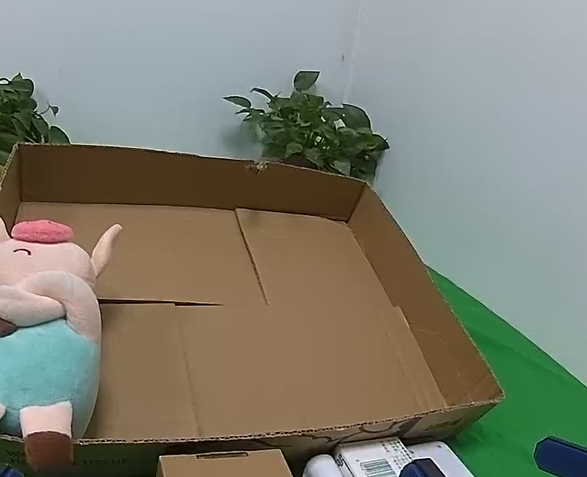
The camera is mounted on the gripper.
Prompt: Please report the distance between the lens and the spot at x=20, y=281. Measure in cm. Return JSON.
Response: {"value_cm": 25.6}

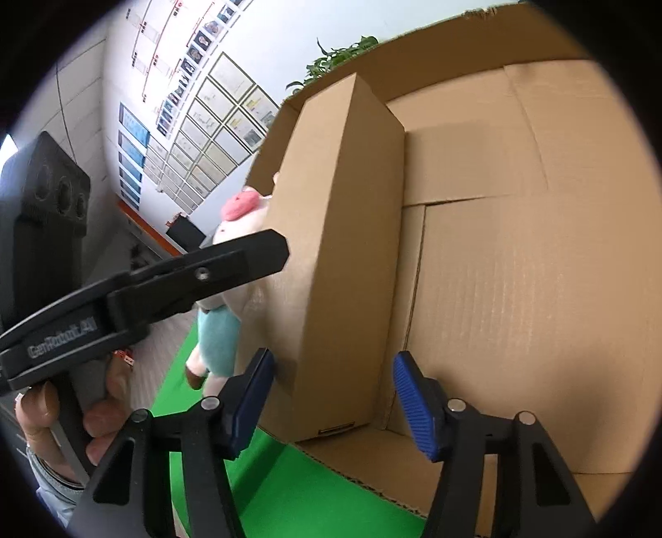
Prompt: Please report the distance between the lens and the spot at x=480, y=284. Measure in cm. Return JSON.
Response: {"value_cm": 14.6}

